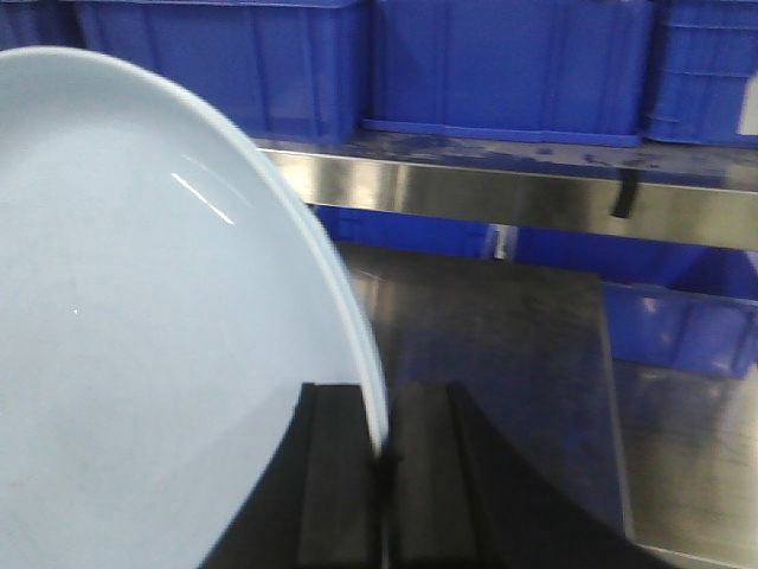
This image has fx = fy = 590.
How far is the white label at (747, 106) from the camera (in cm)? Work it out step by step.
Real size ≈ 5.9 cm
Edges: (747, 82), (747, 134)
Size in the image = 134 - 82 = 52 px
Distance from the camera = focal length × real size / size in the image = 590 × 5.9 / 52 = 66.9 cm
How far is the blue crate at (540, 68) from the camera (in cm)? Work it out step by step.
Real size ≈ 32.3 cm
Edges: (375, 60), (643, 73)
Size in the image = √((643 - 375)² + (73 - 60)²) = 268 px
Distance from the camera = focal length × real size / size in the image = 590 × 32.3 / 268 = 71.1 cm
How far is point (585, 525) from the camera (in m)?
0.070
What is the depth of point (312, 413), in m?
0.105
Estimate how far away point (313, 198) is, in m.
0.671
